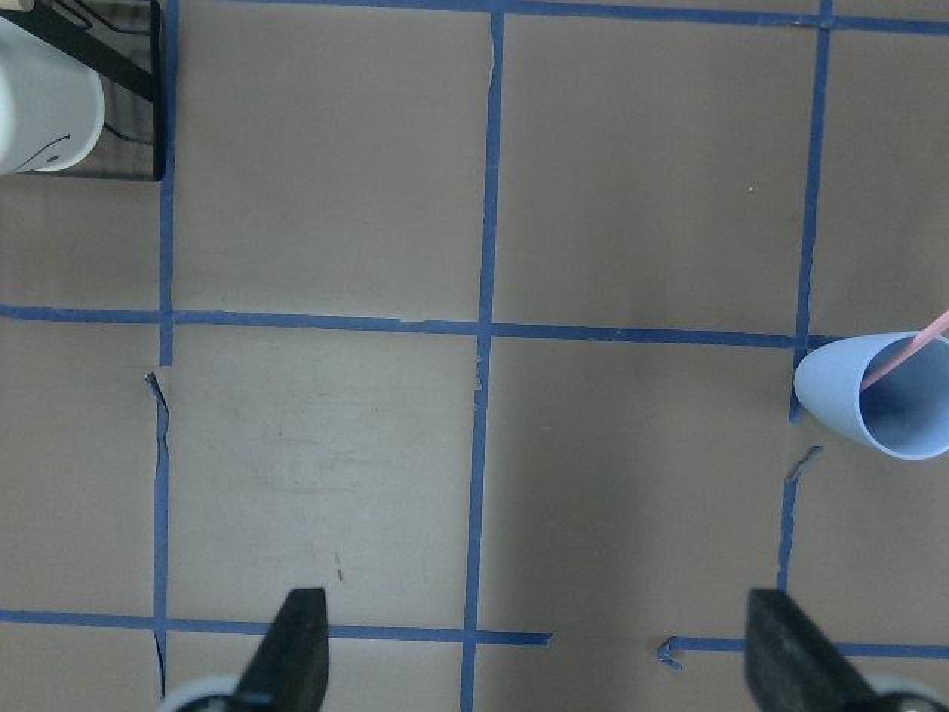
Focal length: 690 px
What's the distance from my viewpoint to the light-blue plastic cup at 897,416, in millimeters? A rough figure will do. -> The estimated depth of the light-blue plastic cup at 897,416 from the camera is 481 mm.
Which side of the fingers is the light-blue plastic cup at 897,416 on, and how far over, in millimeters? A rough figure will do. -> To line the gripper up with the light-blue plastic cup at 897,416, it needs to move 279 mm to the right.
